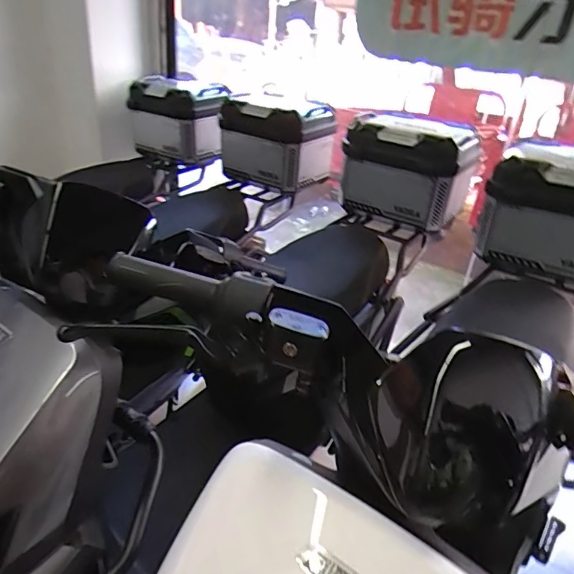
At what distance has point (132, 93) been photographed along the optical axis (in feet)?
6.885

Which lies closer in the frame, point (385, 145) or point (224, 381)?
point (224, 381)

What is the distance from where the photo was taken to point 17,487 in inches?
28.80

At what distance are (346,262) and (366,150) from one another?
409 millimetres

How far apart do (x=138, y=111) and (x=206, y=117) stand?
319 millimetres

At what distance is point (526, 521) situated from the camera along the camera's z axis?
106.2 centimetres

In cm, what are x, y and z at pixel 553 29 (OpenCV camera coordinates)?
(83.8, -81.0, 148.5)

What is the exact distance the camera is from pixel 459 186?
5.296 feet

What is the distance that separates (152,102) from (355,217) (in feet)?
3.439

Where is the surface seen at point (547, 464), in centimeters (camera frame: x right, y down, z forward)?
(50.8, 34.6, 91.8)

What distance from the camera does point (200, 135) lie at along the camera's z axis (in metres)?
2.261

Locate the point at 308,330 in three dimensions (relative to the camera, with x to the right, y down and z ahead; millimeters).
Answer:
(18, 38, 406)

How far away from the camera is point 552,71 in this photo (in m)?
1.519

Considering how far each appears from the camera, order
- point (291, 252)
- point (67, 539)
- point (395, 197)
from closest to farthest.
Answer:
point (67, 539), point (291, 252), point (395, 197)

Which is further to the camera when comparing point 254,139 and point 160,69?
point 160,69

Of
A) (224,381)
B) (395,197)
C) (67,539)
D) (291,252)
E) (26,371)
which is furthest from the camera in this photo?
(395,197)

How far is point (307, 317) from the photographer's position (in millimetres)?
419

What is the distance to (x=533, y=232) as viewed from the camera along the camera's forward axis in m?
1.314

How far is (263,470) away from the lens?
1.589 feet

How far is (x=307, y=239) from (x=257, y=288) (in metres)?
1.039

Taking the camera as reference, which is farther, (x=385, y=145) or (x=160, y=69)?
(x=160, y=69)

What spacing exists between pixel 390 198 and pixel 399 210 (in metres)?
0.054

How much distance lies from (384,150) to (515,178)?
1.459ft
